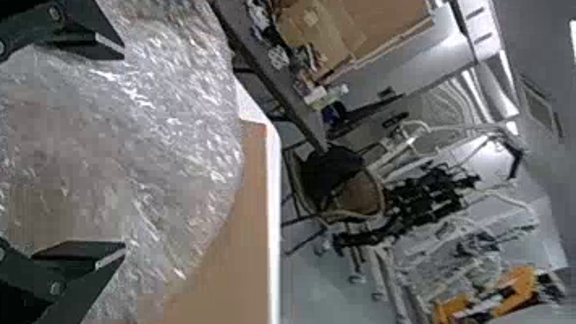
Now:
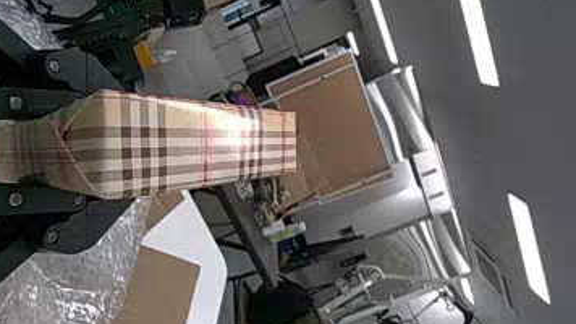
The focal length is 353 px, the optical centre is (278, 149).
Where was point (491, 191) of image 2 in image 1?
[549, 21]
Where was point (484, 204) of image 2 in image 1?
[539, 39]
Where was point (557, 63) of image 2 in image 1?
out of view
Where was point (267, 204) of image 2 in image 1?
[305, 72]
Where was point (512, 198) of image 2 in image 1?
[575, 25]
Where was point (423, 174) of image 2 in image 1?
[468, 16]
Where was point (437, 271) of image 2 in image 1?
[481, 118]
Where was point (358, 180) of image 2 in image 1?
[395, 35]
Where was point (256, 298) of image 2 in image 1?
[308, 165]
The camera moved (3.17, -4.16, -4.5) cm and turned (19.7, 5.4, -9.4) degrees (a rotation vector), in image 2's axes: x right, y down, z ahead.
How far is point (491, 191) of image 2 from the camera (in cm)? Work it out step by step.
Same point in image 1: (549, 21)
Lens distortion: small
Without the rotation = (549, 21) rotated by (-19.7, -5.4, 9.4) degrees = (496, 189)
Disparity in x = 496 − 491 = 5 px, too small to triangulate
Depth by eye ≈ 363.6 cm
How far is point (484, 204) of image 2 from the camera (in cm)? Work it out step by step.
Same point in image 1: (539, 39)
Lens distortion: small
Without the rotation = (539, 39) rotated by (-19.7, -5.4, 9.4) degrees = (489, 203)
Disparity in x = 489 − 484 = 5 px, too small to triangulate
Depth by eye ≈ 389.4 cm
